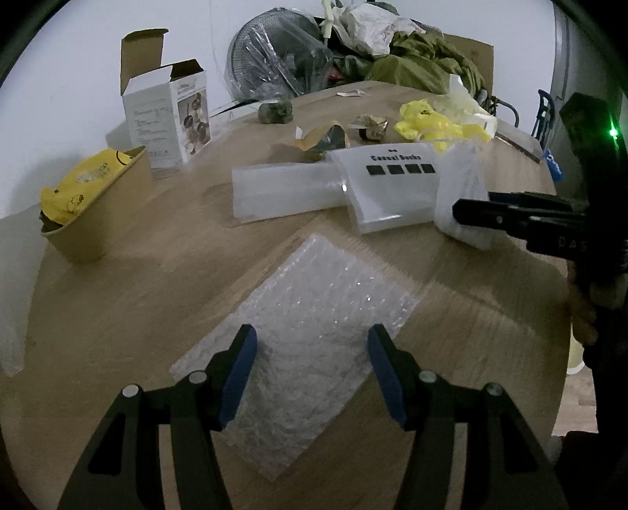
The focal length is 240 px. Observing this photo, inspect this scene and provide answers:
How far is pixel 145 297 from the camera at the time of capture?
14.9 cm

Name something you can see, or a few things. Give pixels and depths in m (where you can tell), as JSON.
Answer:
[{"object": "open white carton", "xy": [169, 118], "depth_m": 0.217}, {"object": "yellow wrapper", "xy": [82, 185]}, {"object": "wooden table", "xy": [137, 275], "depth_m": 0.162}, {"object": "clear plastic sleeve", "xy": [283, 192]}]

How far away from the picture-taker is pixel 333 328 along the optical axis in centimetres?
13.1

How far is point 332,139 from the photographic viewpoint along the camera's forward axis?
0.716ft

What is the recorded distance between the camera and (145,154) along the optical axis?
8.48 inches

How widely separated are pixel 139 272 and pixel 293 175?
15.0 centimetres

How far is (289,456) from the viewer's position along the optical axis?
0.089 m

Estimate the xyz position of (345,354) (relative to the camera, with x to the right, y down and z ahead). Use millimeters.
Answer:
(19, 46, 122)

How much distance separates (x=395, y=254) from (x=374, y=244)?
1.7 cm

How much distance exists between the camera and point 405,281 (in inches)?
5.85

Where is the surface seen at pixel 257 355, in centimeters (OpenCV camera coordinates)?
(-2.9, 4.8, 12.3)

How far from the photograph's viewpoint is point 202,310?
0.465 feet

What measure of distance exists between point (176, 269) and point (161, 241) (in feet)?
0.147

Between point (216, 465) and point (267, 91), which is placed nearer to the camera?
point (216, 465)

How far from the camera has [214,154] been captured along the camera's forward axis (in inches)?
11.36

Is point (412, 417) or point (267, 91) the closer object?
point (412, 417)

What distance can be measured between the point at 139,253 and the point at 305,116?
0.350 metres
